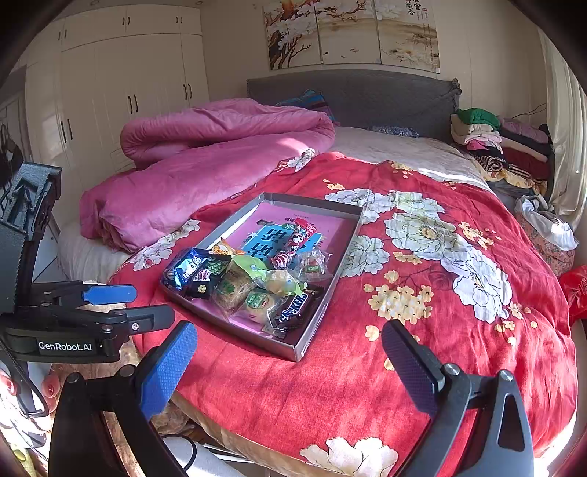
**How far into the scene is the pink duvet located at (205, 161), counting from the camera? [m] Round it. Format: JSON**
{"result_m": 0.58}

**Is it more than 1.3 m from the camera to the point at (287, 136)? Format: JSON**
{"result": false}

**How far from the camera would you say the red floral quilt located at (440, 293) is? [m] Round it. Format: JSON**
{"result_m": 0.25}

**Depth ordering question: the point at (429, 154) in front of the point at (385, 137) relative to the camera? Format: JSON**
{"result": true}

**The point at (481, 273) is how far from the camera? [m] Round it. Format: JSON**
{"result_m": 0.26}

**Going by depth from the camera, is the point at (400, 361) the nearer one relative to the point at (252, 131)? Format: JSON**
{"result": true}

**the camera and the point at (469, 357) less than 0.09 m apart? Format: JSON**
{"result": false}

